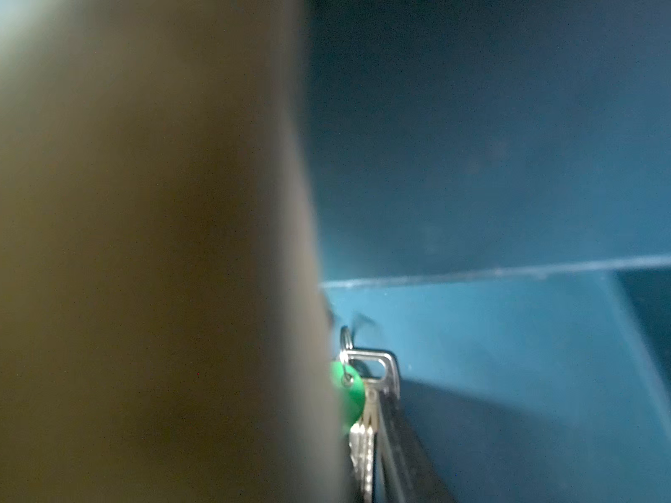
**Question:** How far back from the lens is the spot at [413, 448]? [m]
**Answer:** 0.071 metres

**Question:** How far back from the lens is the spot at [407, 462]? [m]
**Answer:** 0.067 metres

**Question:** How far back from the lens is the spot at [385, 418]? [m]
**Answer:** 0.080 metres

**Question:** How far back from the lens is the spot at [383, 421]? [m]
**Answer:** 0.079 metres

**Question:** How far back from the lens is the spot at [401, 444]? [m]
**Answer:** 0.073 metres

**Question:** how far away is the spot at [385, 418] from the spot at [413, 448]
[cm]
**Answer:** 1.1 centimetres

